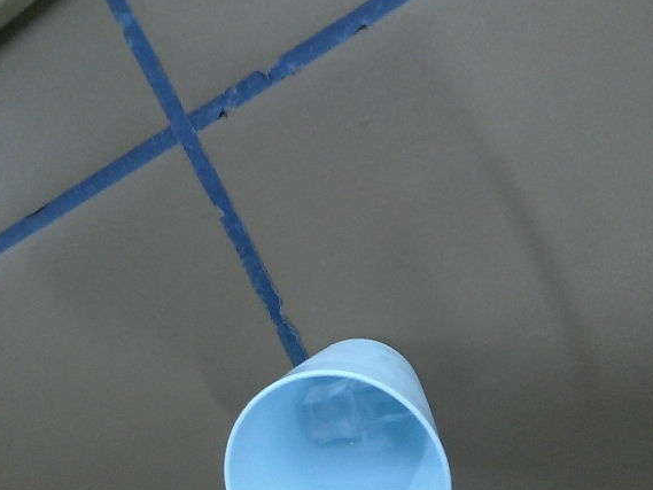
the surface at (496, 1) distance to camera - 9 inches
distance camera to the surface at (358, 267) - 10 inches
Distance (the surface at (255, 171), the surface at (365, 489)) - 6 inches
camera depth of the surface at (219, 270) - 10 inches
